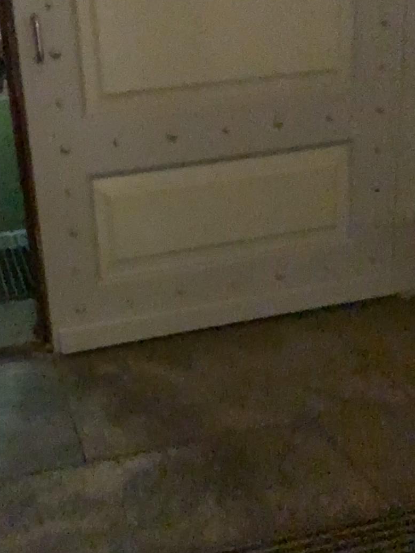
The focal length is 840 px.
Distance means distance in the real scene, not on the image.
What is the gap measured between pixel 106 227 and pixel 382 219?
109 centimetres

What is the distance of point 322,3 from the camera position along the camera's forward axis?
295cm

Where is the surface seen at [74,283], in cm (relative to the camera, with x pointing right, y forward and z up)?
(-48, 300, -3)

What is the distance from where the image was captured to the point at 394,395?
2.71m

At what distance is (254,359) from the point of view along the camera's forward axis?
2.97 m

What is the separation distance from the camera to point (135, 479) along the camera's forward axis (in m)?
2.32

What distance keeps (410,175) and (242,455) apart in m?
1.41

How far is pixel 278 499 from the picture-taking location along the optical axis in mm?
2218

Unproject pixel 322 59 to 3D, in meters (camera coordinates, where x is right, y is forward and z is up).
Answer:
(0.41, 3.02, 0.77)

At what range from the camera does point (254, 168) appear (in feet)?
10.1

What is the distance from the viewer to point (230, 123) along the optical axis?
2.99 metres

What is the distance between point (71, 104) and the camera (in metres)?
2.78

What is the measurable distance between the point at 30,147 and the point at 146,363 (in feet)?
2.78

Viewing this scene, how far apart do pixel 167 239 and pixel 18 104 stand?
72cm

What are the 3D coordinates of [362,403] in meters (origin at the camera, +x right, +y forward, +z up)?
(0.49, 2.67, -0.40)

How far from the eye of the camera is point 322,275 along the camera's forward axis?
3309 millimetres
